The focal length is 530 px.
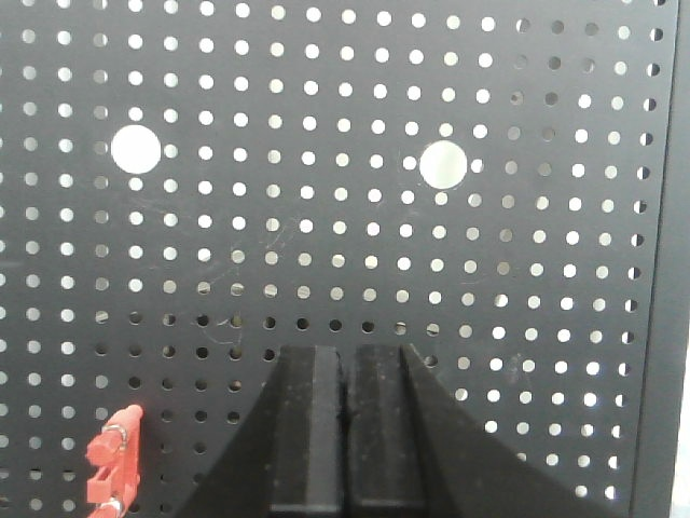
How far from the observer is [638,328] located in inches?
10.38

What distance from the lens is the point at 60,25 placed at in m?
0.245

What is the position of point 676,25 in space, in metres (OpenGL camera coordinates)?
(0.157, 0.103, -0.254)

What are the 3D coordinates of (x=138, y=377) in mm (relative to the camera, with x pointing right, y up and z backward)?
(-98, -64, -258)

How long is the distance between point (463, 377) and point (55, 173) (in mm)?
215

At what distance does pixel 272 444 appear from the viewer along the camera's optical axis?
0.262 ft

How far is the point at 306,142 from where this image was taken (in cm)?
25.1

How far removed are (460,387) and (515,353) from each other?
3.2cm

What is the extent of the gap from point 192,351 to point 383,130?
0.139m

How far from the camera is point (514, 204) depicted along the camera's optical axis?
25.6cm

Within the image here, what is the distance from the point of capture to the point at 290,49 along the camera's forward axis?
0.247 m

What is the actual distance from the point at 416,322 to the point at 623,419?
4.49 inches

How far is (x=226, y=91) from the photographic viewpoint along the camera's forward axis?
9.78 inches

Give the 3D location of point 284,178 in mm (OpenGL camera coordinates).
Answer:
(-28, 30, -252)

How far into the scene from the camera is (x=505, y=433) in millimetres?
263

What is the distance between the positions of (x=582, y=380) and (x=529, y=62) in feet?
0.509

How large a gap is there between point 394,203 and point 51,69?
0.169m

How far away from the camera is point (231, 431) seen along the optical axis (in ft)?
0.857
